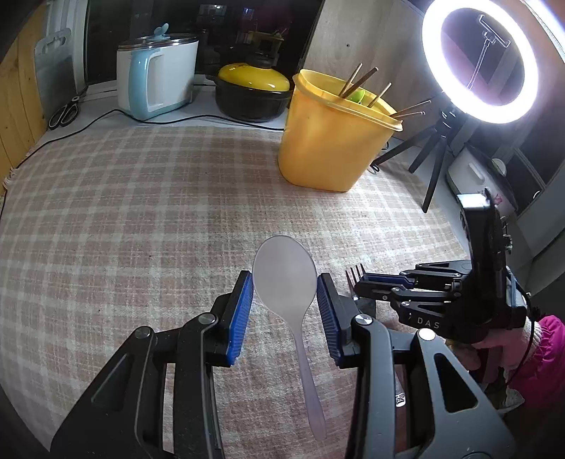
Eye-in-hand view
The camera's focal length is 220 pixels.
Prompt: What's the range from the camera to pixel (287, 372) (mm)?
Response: 159 mm

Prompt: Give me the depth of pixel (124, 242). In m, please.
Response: 0.183 m

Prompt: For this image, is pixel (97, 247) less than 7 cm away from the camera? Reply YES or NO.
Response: NO

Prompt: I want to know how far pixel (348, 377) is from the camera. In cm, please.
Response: 16.6 cm

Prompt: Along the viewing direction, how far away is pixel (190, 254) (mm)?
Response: 202 mm

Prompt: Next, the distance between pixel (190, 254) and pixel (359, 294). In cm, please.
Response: 18.0 cm

